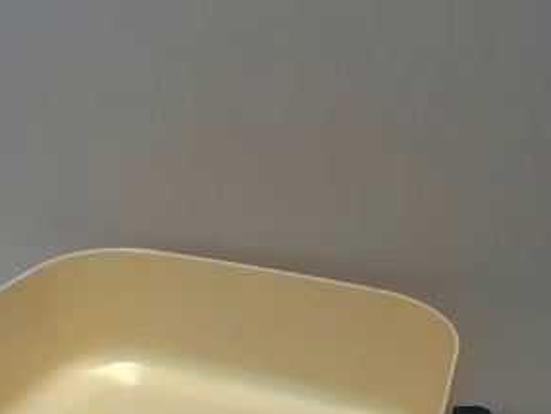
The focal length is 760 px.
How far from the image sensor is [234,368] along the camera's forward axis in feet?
1.50

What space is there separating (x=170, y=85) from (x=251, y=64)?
0.05 m

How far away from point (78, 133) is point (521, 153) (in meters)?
0.25

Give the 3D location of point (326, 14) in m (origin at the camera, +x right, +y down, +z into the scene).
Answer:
(0.025, -0.094, 0.384)

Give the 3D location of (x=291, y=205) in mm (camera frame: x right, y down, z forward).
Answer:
(9, 0, 429)

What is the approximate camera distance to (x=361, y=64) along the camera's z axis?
388mm

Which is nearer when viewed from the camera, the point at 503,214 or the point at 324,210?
the point at 503,214

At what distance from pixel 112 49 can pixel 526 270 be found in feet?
0.83

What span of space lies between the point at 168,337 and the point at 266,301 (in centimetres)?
7.5

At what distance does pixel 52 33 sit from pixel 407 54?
0.651 feet

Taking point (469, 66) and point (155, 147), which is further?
point (155, 147)

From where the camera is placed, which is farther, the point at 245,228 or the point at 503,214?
the point at 245,228

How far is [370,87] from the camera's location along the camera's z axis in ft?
1.28

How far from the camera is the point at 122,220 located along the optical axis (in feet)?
1.54

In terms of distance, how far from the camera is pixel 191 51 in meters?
0.41

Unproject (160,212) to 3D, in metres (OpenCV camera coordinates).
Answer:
(-0.069, 0.004, 0.458)

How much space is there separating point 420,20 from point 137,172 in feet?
0.60

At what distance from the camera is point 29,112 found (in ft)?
1.51

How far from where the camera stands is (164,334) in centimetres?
47.3

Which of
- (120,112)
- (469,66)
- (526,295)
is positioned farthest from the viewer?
(120,112)

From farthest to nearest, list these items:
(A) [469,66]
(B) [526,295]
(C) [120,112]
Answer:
(C) [120,112] → (B) [526,295] → (A) [469,66]

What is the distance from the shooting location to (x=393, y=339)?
16.07 inches

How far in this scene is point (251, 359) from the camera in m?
0.45
